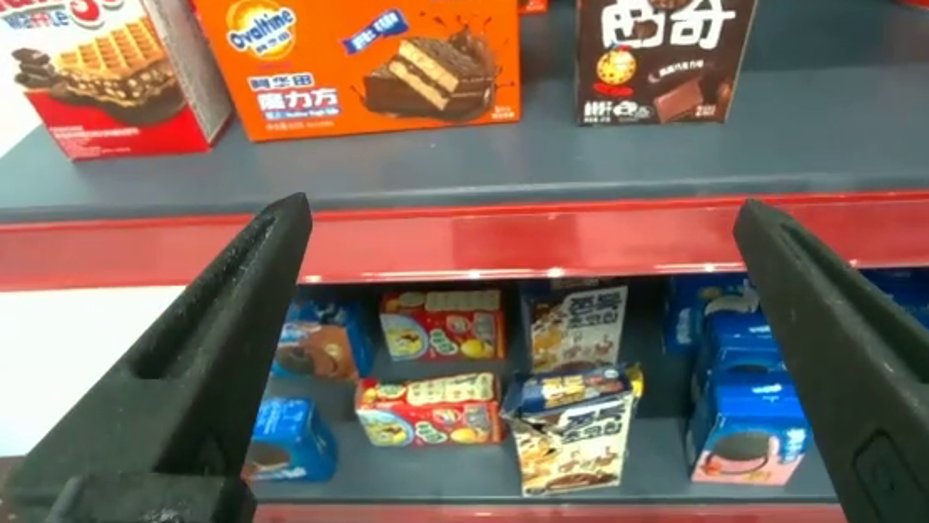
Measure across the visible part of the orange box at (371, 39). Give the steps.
Actual span ≈ 17.5 cm
Edge pixels: (212, 51), (519, 28)
Apparent span = √((519 − 212)² + (51 − 28)²) = 308 px
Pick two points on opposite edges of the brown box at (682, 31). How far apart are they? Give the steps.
Actual span ≈ 9.1 cm
Edge pixels: (578, 31), (747, 31)
Apparent span = 747 − 578 = 169 px
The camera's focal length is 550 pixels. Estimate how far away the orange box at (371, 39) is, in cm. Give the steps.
Depth = focal length × actual span / apparent span = 550 × 17.5 / 308 = 31.2 cm
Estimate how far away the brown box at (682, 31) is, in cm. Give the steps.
Depth = focal length × actual span / apparent span = 550 × 9.1 / 169 = 29.6 cm
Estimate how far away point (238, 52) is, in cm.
31.3
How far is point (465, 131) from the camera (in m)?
0.345
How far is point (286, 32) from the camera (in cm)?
30.4
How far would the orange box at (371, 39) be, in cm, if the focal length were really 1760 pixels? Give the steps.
Depth = focal length × actual span / apparent span = 1760 × 17.5 / 308 = 100.0 cm
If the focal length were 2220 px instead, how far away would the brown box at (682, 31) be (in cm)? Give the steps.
Depth = focal length × actual span / apparent span = 2220 × 9.1 / 169 = 119.5 cm
